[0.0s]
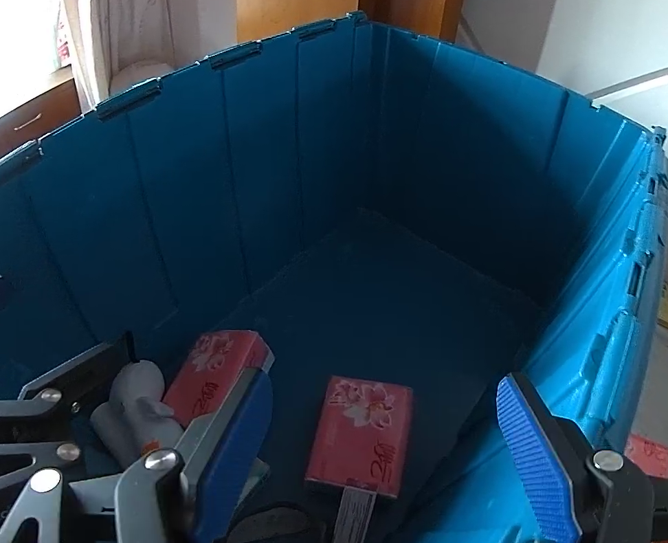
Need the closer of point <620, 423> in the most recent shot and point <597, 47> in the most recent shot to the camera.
point <620, 423> in the most recent shot
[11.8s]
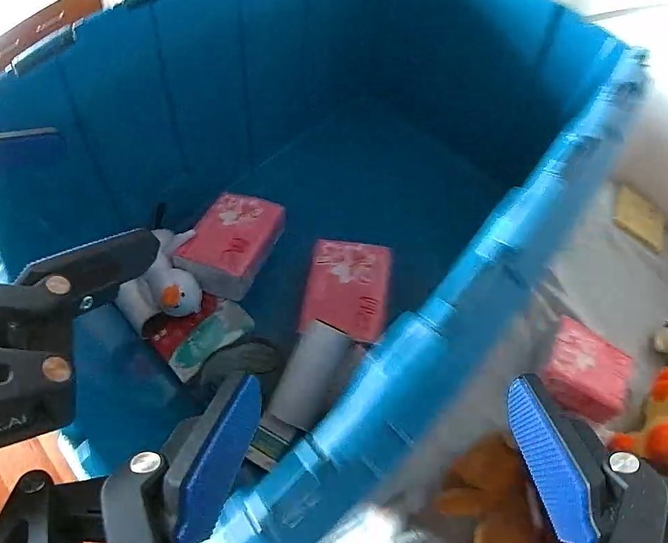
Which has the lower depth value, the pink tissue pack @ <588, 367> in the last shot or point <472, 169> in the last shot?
pink tissue pack @ <588, 367> in the last shot
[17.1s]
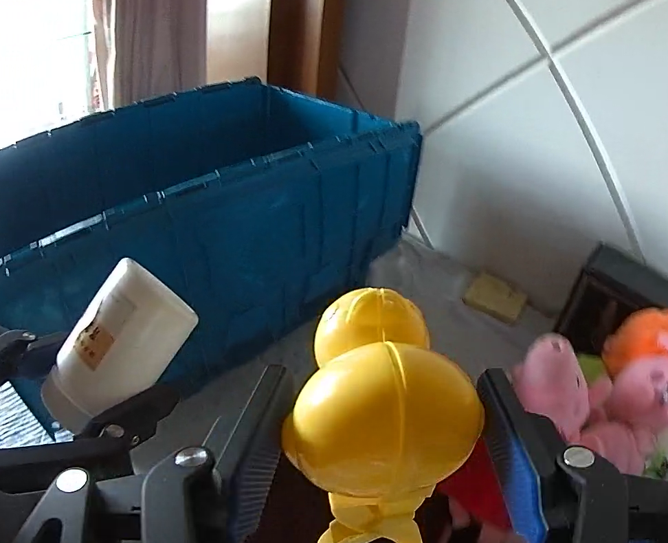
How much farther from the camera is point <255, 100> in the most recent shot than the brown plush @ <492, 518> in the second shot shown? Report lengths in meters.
0.474
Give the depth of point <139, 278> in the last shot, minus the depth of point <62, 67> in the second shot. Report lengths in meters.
-0.121
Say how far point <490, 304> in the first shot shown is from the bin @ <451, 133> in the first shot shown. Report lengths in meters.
0.232
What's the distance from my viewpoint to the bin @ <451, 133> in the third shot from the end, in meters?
0.494
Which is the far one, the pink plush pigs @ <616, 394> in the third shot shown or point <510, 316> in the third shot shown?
point <510, 316> in the third shot shown
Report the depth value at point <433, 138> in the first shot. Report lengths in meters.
0.515
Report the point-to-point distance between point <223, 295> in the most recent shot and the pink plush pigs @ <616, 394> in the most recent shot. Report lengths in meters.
0.432
